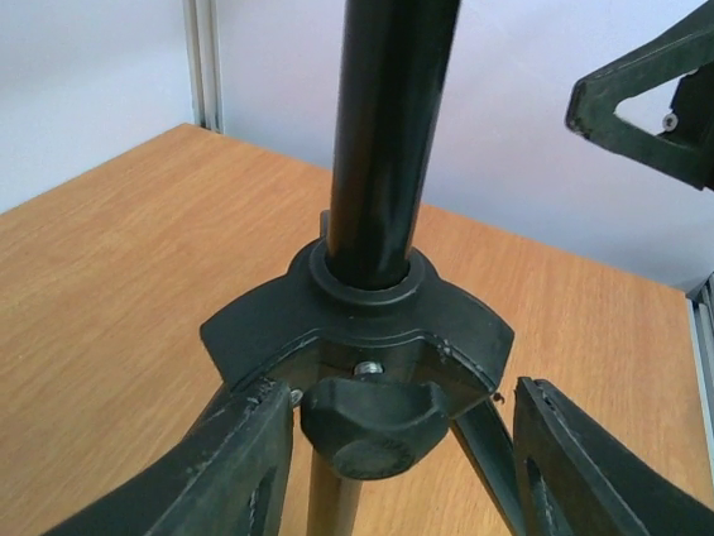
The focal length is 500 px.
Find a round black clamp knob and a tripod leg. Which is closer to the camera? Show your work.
Round black clamp knob: pixel (372, 425), depth ~ 8.5 cm
Tripod leg: pixel (332, 494), depth ~ 17.1 cm
Comparison: 8.5 < 17.1
Answer: round black clamp knob
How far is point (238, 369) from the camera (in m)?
0.097
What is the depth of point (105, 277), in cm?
45.6
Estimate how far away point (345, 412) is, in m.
0.086
